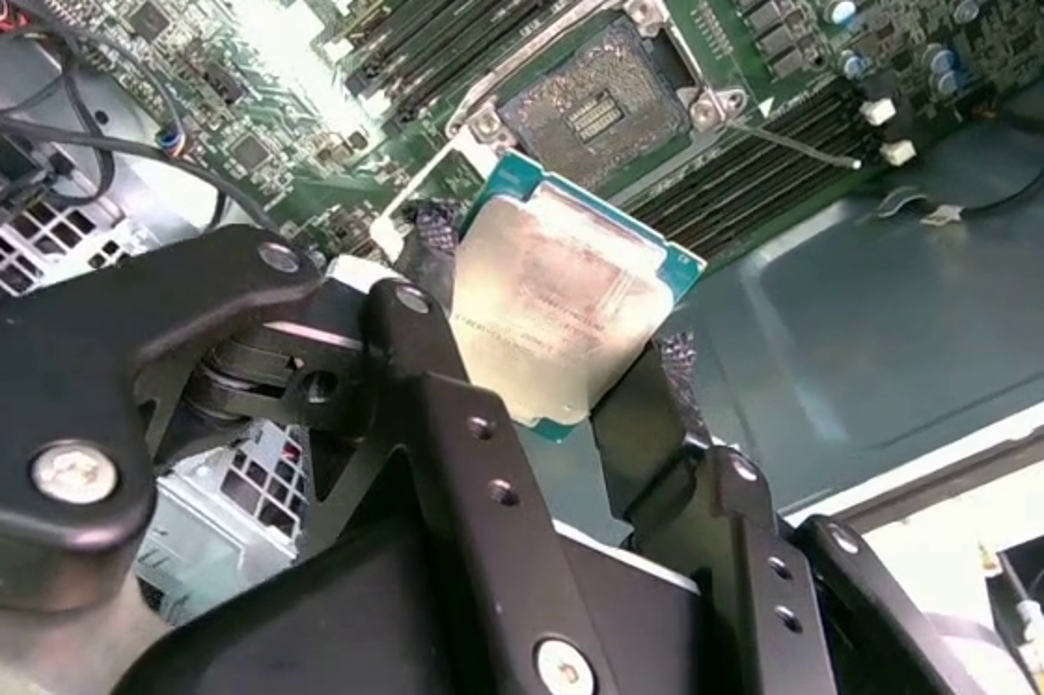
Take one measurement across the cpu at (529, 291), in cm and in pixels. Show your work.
Real span: about 4.2 cm
Endpoints: (455, 248), (636, 355)
Apparent span = sqrt((636 - 455)^2 + (355 - 248)^2) = 210 px
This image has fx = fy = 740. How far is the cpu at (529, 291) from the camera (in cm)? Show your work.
Depth = focal length * real span / apparent span = 740 * 4.2 / 210 = 14.8 cm
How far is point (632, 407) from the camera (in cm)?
14.7
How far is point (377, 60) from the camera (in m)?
0.276
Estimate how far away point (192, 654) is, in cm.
5.6
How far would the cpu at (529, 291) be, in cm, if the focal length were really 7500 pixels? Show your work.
Depth = focal length * real span / apparent span = 7500 * 4.2 / 210 = 150.0 cm
